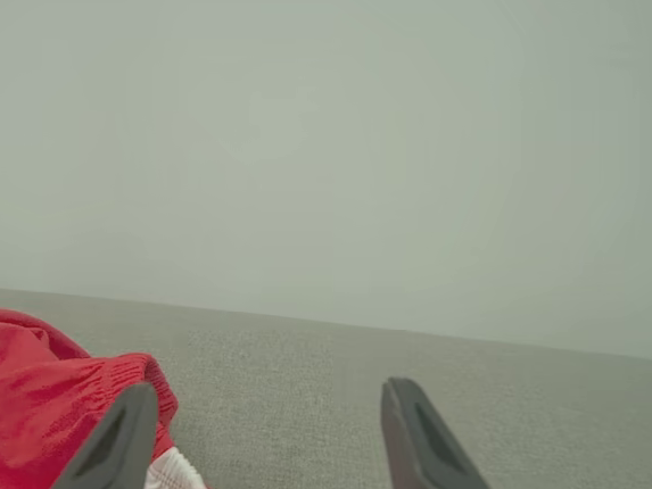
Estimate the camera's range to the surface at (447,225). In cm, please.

68 centimetres

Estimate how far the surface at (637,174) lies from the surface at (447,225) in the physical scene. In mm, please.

201 millimetres

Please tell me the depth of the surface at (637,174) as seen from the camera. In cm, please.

66 centimetres

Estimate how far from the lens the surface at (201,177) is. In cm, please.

67 centimetres

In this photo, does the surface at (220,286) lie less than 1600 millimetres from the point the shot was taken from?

yep

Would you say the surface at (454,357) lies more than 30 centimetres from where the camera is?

yep

